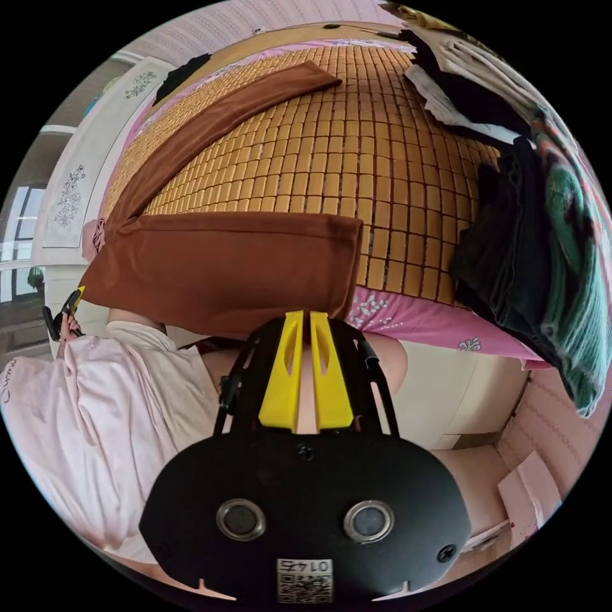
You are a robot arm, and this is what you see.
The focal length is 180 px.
point column 431, row 435 z distance from camera (millimeters) = 843
point column 365, row 299 z distance from camera (millimeters) = 252
point column 409, row 435 z distance from camera (millimeters) = 884
